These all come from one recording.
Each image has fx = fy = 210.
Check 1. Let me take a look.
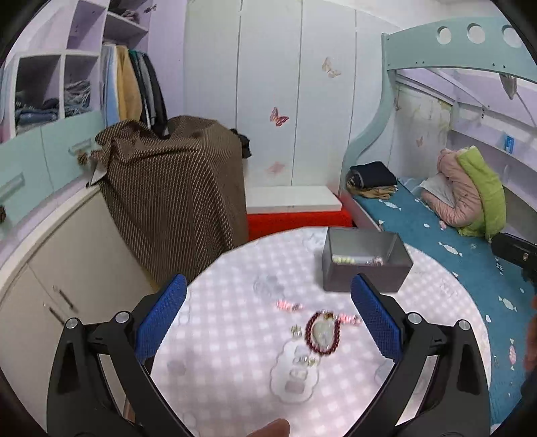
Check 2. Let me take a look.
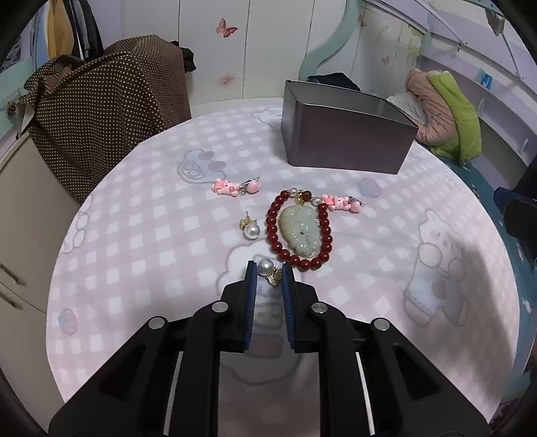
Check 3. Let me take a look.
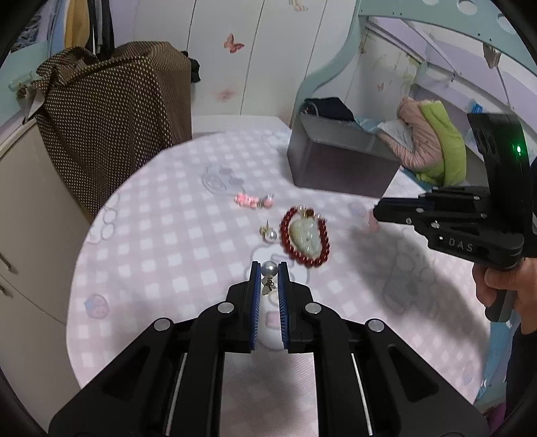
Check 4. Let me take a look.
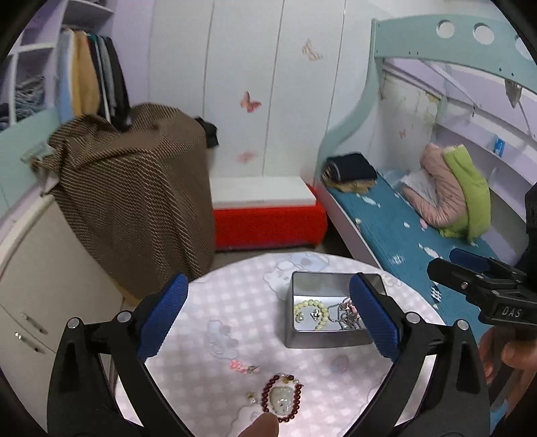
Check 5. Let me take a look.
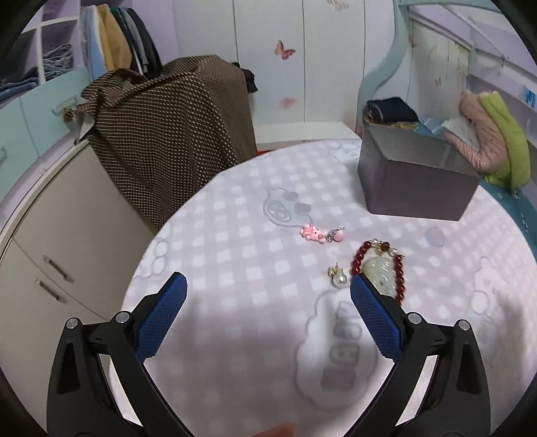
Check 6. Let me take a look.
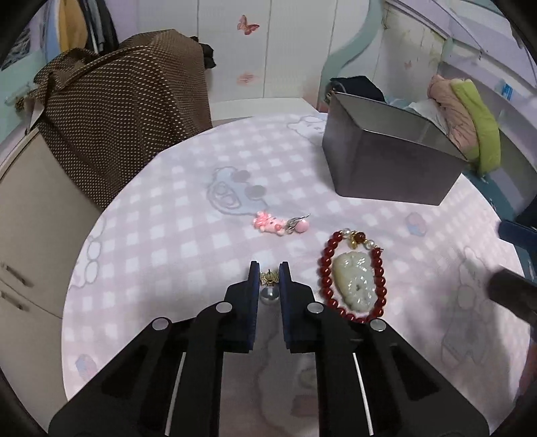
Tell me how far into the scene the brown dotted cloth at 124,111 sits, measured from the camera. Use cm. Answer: About 38.0 centimeters
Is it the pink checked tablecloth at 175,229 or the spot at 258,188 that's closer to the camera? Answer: The pink checked tablecloth at 175,229
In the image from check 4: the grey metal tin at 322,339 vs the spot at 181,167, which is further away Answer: The spot at 181,167
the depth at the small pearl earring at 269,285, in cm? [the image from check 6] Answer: About 12.5 centimeters
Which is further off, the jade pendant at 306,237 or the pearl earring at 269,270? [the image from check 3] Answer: The jade pendant
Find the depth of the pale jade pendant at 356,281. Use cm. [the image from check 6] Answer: About 12.3 centimeters
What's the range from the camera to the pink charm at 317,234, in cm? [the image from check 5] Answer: About 18.6 centimeters
